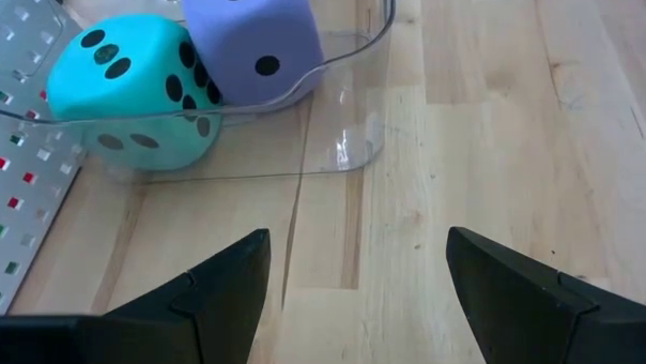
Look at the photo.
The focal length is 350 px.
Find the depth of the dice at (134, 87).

201 millimeters

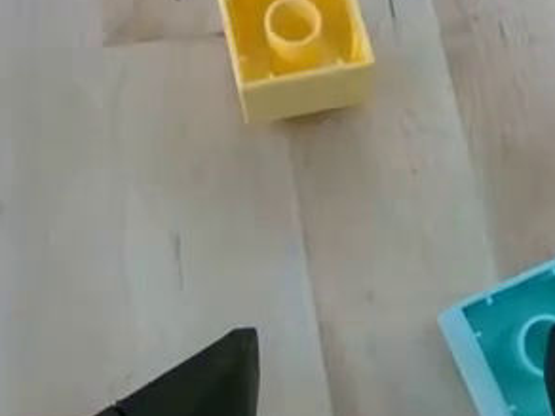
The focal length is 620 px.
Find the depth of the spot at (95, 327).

149 millimeters

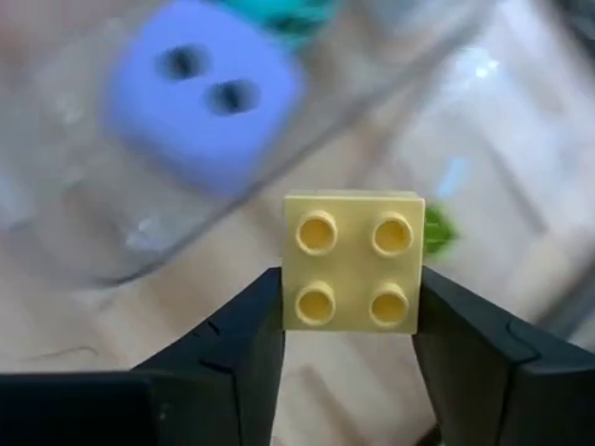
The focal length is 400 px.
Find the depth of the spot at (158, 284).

258 millimeters

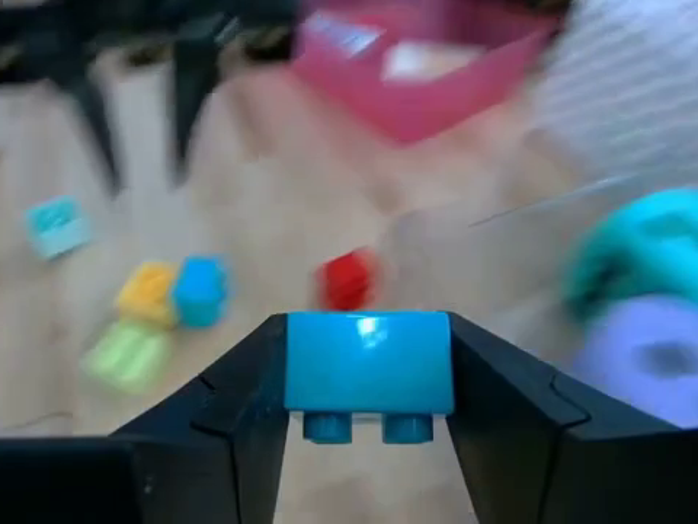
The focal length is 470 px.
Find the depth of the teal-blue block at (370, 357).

91 millimeters

